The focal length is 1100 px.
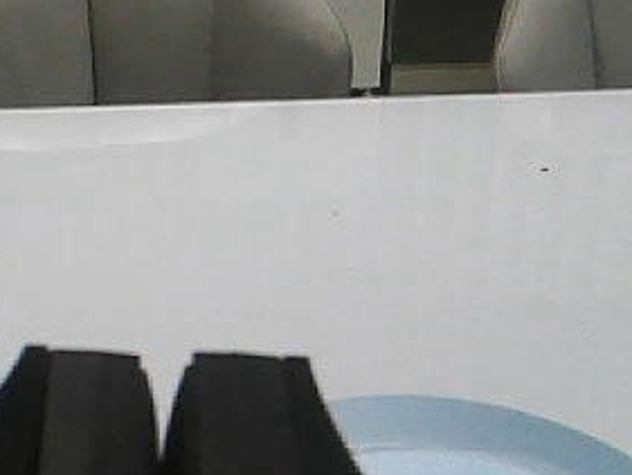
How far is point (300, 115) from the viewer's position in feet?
2.90

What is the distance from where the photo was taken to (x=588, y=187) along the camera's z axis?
2.454 feet

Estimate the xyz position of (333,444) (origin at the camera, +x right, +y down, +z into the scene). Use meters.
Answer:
(0.001, 0.018, 0.101)

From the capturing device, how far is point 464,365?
0.53 meters

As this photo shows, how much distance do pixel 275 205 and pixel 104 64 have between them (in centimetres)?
50.5

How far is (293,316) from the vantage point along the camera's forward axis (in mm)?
568

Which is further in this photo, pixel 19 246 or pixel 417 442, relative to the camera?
pixel 19 246

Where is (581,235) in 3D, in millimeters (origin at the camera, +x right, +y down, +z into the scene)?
(154, -2, 676)

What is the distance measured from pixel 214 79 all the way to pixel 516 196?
485 mm

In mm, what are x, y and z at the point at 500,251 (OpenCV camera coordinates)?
(104, 7, 653)

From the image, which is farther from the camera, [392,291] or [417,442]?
[392,291]

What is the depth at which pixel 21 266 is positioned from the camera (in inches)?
24.01

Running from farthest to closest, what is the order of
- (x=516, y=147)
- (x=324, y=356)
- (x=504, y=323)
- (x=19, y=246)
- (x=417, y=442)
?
1. (x=516, y=147)
2. (x=19, y=246)
3. (x=504, y=323)
4. (x=324, y=356)
5. (x=417, y=442)

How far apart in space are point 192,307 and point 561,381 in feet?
0.60

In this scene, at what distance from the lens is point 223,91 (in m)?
1.13

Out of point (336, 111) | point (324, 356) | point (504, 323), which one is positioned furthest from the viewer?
point (336, 111)

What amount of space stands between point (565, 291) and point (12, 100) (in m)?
0.68

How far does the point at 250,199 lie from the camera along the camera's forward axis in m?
0.72

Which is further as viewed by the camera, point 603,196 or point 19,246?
point 603,196

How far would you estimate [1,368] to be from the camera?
508 mm

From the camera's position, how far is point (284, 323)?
560 millimetres

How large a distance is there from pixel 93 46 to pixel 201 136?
35.8cm

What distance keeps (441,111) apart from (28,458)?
829mm
